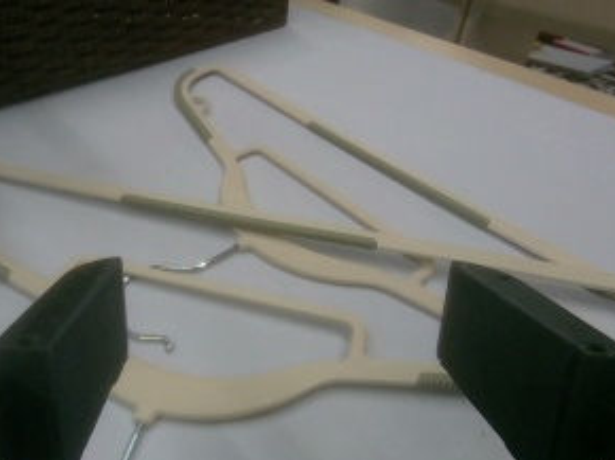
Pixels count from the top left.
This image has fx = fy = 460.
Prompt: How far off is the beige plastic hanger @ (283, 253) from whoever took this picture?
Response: 25.1 centimetres

